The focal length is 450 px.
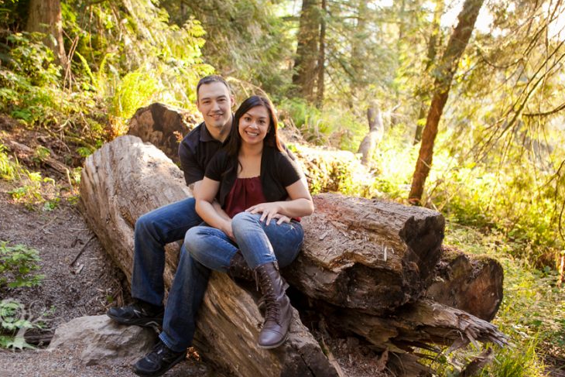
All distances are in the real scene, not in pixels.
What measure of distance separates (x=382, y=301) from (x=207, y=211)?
1.38 m

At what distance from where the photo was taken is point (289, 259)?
121 inches

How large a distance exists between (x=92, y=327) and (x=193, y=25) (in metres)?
6.73

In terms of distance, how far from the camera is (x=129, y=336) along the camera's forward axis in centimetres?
343

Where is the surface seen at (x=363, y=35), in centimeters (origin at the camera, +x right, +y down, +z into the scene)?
(250, -474, 1374)

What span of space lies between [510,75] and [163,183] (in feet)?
14.1

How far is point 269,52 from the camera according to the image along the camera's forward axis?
12.1 m

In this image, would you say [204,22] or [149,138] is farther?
[204,22]

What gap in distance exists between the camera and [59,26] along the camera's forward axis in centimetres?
773

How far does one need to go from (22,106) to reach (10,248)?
3.95 m

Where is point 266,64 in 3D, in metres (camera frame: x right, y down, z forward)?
(-0.42, -3.32, 11.96)

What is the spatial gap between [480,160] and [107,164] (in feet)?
14.5

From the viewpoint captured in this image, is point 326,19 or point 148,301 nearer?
point 148,301

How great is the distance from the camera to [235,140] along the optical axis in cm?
326

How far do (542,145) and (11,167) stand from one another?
6.62 m

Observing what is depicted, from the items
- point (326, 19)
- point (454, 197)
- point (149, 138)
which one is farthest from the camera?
point (326, 19)

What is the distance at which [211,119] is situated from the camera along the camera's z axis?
350 cm

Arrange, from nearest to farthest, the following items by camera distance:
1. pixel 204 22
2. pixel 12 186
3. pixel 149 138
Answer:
pixel 12 186, pixel 149 138, pixel 204 22

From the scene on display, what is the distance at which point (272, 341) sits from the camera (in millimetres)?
2517

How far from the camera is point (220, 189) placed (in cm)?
337

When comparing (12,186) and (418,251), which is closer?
(418,251)

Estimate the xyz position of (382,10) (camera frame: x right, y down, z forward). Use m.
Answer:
(3.21, -5.70, 14.21)

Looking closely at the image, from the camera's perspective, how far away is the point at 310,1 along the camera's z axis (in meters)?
13.9
